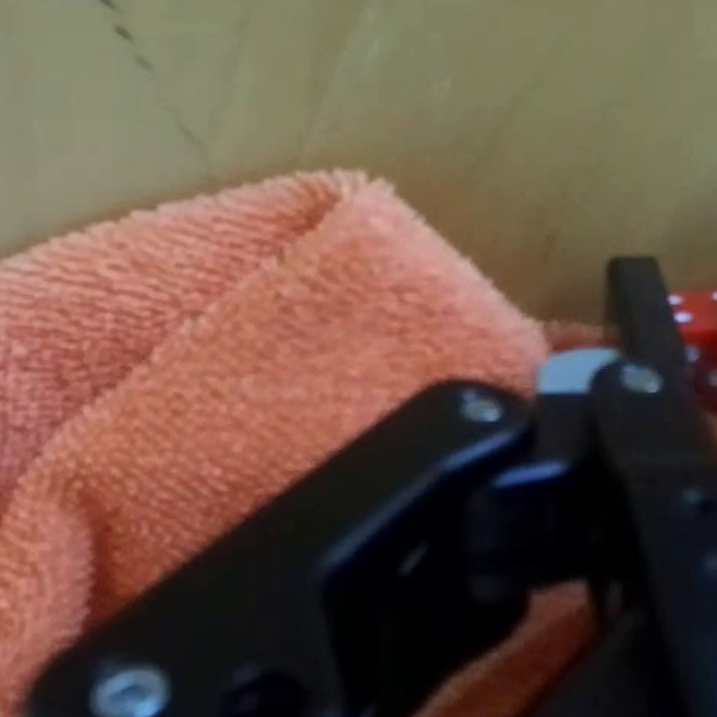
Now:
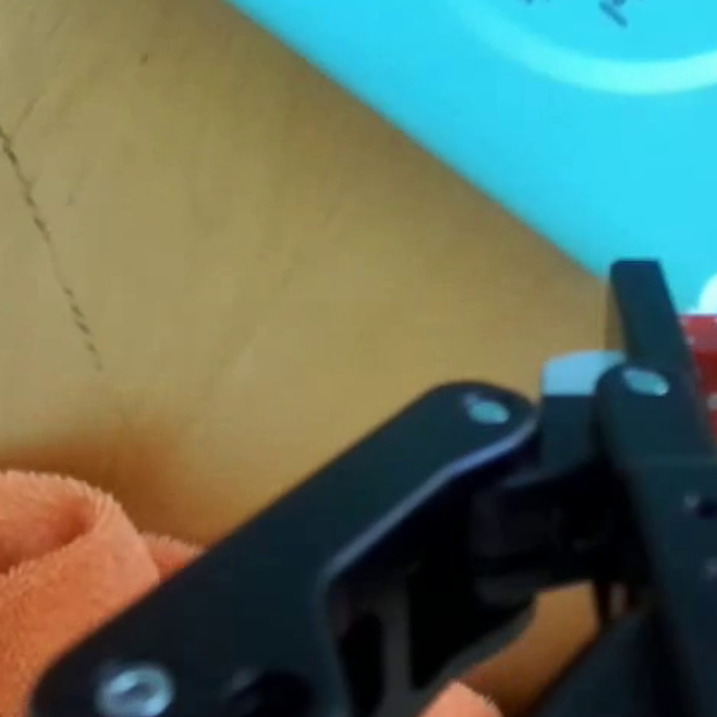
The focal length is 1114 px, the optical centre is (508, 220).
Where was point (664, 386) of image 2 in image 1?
on the gripper
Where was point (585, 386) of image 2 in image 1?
on the gripper
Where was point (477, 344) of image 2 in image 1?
out of view
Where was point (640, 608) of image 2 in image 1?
on the gripper
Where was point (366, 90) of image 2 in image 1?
out of view
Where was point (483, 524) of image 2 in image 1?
on the gripper
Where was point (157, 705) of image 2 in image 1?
on the gripper
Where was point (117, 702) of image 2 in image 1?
on the gripper
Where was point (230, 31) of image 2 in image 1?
out of view
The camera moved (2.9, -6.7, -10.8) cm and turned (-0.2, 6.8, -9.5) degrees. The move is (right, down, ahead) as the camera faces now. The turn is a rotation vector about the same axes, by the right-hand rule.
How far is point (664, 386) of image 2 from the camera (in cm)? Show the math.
Match in image 1: it moves with the camera, so can't triangulate
Estimated depth ≈ 12.6 cm
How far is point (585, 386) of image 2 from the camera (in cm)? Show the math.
Match in image 1: it moves with the camera, so can't triangulate
Estimated depth ≈ 13.6 cm
